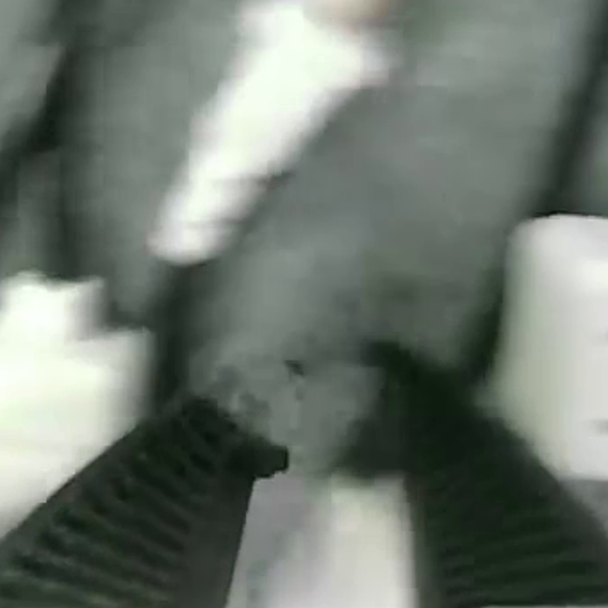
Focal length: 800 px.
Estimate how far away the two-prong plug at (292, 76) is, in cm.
10.1
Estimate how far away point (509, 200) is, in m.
0.107
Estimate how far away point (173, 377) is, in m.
0.115
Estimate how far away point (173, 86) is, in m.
0.104
